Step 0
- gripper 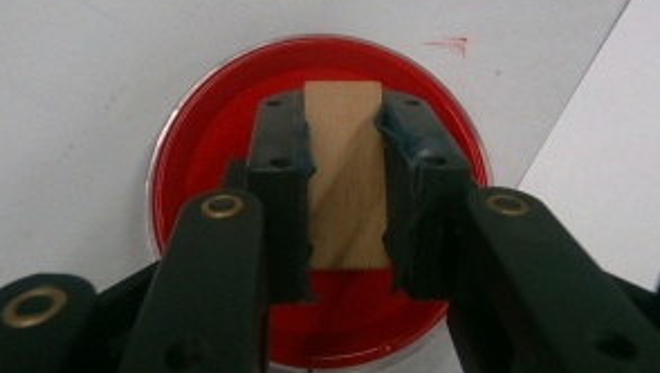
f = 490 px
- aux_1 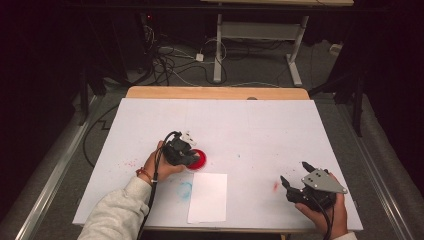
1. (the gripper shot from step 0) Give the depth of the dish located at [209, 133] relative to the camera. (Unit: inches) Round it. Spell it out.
four inches
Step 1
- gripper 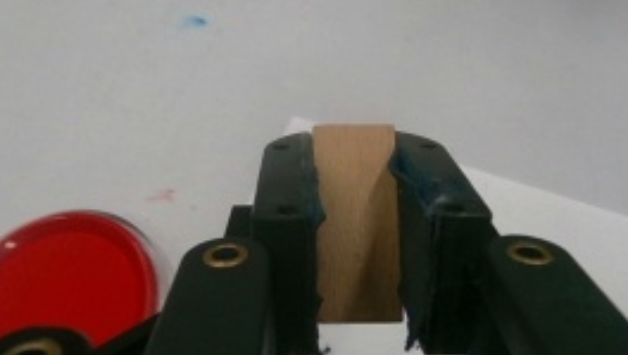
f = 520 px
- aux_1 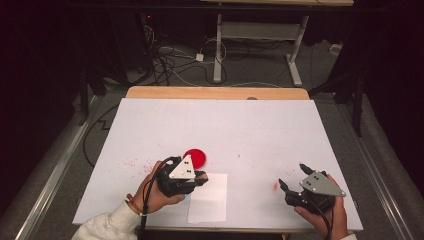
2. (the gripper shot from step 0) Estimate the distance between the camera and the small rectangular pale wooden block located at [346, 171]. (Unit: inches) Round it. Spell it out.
four inches
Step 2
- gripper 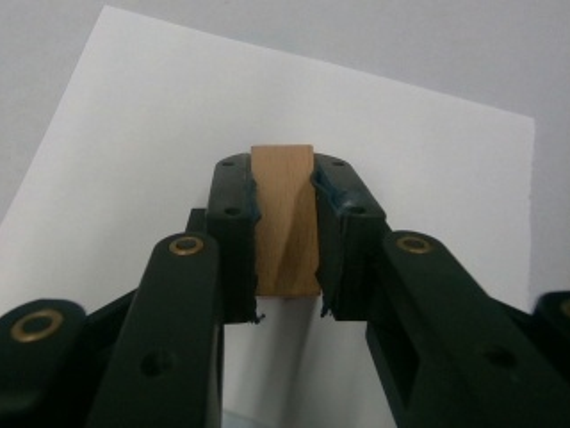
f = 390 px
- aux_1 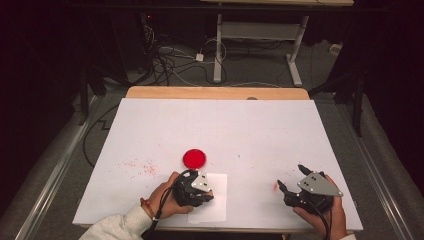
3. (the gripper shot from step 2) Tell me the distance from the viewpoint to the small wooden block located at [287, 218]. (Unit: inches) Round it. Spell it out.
four inches
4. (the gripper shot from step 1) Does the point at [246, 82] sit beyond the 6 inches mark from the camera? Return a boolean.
true
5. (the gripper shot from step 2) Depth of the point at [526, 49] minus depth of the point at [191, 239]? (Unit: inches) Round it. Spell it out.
two inches
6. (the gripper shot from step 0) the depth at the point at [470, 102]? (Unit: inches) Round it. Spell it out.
five inches
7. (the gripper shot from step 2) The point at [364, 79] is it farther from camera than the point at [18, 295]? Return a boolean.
true
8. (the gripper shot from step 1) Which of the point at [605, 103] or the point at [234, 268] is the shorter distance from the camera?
the point at [234, 268]
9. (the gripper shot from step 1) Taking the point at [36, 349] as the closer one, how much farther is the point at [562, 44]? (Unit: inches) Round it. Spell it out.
six inches
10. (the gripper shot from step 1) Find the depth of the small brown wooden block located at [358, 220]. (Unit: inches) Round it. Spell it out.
four inches
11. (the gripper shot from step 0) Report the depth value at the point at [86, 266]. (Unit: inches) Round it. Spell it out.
five inches
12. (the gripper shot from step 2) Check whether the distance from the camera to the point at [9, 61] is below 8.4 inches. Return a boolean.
true
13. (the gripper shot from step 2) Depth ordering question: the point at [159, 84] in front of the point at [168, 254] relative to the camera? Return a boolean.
false
